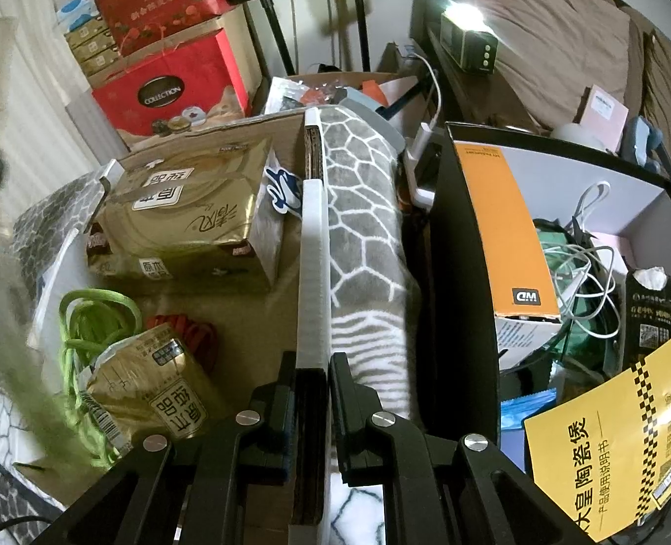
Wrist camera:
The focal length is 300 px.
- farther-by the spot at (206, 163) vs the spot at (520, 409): 1.2 inches.
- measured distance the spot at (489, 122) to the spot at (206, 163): 12.9 inches.
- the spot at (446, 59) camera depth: 16.2 inches.
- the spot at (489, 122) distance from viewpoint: 12.1 inches.
